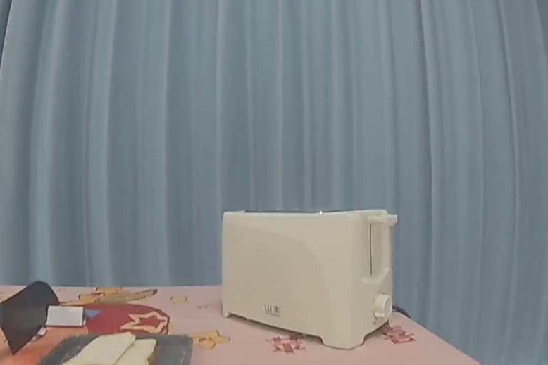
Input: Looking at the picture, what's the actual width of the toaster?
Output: roughly 14.8 centimeters
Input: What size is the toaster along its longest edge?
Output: roughly 23.3 centimeters
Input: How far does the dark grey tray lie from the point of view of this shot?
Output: roughly 35.0 centimeters
